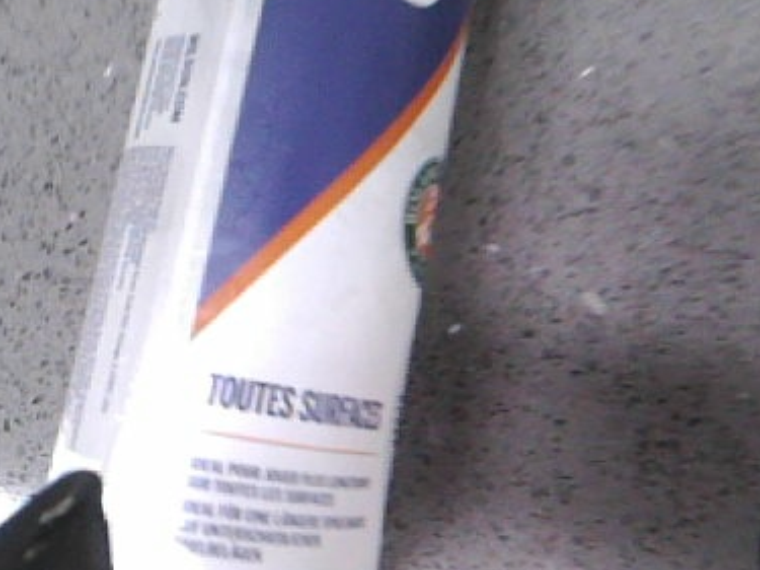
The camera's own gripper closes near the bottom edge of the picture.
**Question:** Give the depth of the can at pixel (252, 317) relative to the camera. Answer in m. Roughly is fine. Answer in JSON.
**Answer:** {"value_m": 0.20}

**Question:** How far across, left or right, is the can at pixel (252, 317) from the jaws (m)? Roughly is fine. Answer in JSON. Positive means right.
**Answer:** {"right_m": -0.04}

